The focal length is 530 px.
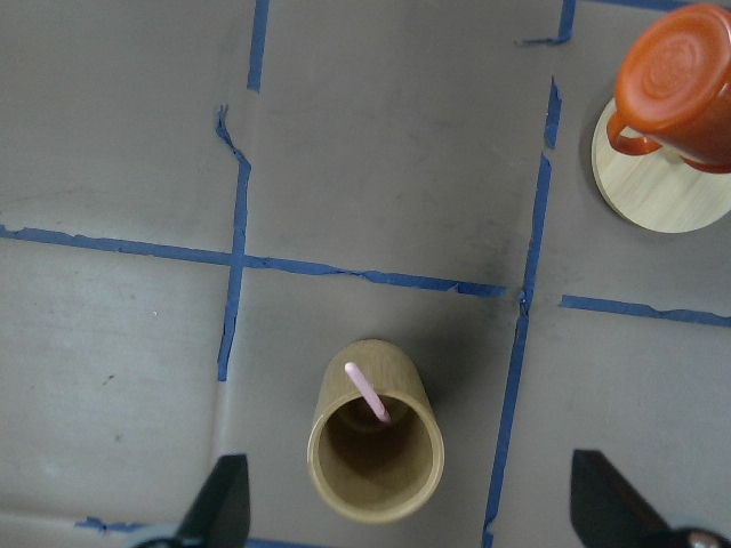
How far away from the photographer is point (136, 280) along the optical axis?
428 millimetres

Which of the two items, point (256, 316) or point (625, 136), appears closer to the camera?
point (625, 136)

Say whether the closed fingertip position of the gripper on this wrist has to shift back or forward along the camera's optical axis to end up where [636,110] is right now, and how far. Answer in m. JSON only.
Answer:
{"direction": "forward", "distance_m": 0.126}

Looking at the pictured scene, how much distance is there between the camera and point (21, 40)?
410mm

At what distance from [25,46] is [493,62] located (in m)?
0.367

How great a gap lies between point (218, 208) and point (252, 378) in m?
0.142

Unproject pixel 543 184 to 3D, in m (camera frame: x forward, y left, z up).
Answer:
(0.421, -0.136, 0.069)

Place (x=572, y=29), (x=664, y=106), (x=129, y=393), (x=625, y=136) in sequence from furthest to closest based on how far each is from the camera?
(x=129, y=393) → (x=572, y=29) → (x=625, y=136) → (x=664, y=106)

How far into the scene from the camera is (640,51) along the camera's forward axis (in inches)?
11.27

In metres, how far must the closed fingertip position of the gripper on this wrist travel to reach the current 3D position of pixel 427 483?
0.170

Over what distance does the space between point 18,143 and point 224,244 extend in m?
0.181

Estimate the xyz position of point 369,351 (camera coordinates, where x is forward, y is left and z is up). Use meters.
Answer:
(0.394, 0.002, -0.060)

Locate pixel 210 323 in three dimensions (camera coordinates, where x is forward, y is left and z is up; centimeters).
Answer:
(43.2, 13.2, -4.4)

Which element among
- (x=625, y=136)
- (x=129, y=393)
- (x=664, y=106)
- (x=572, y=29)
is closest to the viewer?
(x=664, y=106)

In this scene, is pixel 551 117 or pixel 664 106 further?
pixel 551 117

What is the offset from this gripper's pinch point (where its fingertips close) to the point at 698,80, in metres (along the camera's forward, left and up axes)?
(0.100, -0.150, 0.154)

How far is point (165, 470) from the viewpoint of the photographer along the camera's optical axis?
444 millimetres

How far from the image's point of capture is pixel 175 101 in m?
0.414

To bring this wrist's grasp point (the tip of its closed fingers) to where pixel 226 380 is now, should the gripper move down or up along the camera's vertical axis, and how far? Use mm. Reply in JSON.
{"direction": "down", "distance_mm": 31}

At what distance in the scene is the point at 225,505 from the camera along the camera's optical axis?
121 mm

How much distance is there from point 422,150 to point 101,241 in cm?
26.8

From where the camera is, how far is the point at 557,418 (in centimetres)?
43.9

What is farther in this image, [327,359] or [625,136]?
[327,359]

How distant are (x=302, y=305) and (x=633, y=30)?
339 millimetres

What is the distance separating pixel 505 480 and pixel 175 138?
1.277 ft

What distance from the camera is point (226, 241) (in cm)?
42.5

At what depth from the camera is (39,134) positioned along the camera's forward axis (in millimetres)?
417
